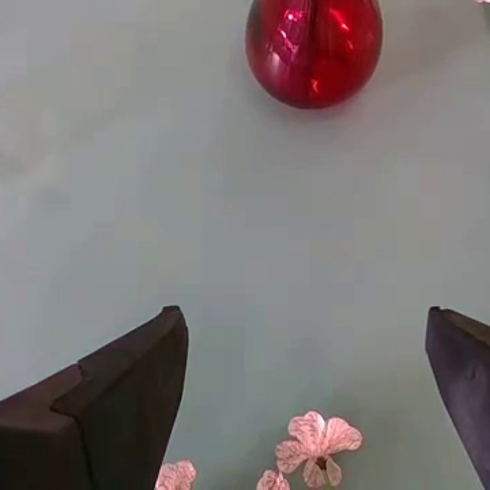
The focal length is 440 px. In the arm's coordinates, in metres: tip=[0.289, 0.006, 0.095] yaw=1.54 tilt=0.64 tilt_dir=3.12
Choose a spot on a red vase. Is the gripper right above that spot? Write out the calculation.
Red vase: pixel (313, 49)
Going straight down, the gripper lands at: (294, 352)
Gap right in the image: about 0.010 m
Gap up in the image: about 0.134 m
Image right, in the arm's axes = (cos(yaw), sin(yaw)) = (cos(1.54), sin(1.54)) = (0.031, 1.000)
Image up, in the arm's axes = (-sin(yaw), cos(yaw)) = (-1.000, 0.031)
Move = gap right * image right + gap up * image up = 0.010 * (0.031, 1.000) + 0.134 * (-1.000, 0.031) = (-0.134, 0.014) m
New position = tip + move = (0.289, 0.006) + (-0.134, 0.014) = (0.155, 0.020) m
Length of the move = sqrt((-0.134)^2 + 0.014^2) = 0.135 m
Lined up (within 0.02 m)? 0.135 >= 0.02, so no
